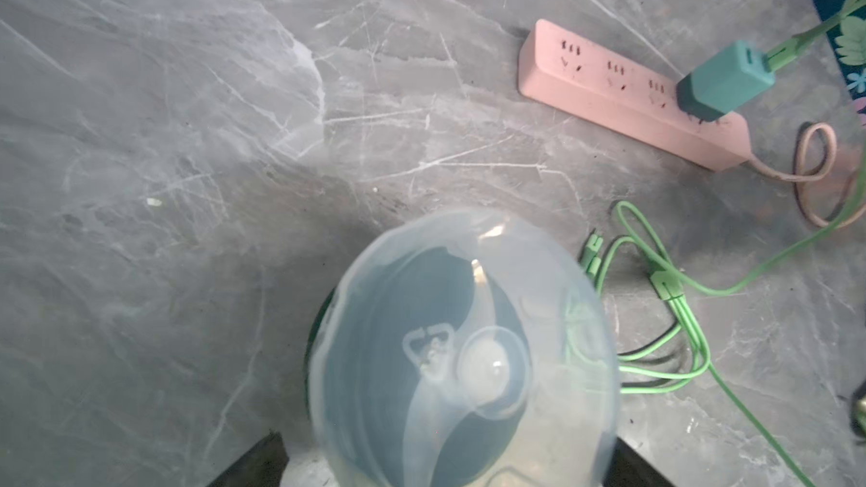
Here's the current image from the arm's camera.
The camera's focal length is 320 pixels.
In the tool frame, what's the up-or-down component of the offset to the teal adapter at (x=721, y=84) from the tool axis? Offset is 3.7 inches up.
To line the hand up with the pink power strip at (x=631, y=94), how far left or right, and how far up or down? Move the gripper 5.7 inches to the right and 3.5 inches up.
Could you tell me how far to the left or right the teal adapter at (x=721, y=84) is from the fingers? Roughly 8.2 inches to the right.
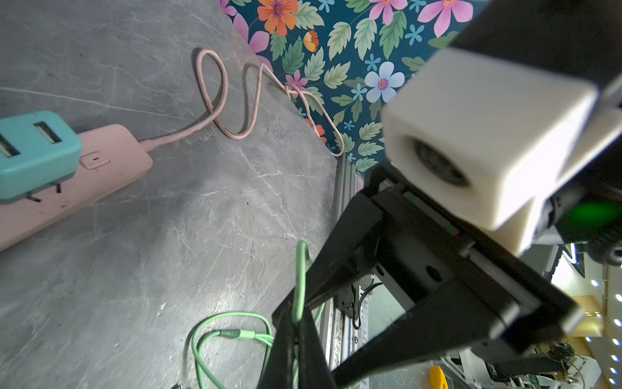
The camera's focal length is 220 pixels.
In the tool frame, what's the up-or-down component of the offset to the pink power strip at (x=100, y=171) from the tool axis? Offset is 1.0 inches up.
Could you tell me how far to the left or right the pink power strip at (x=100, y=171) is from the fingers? Roughly 6.2 inches to the left.
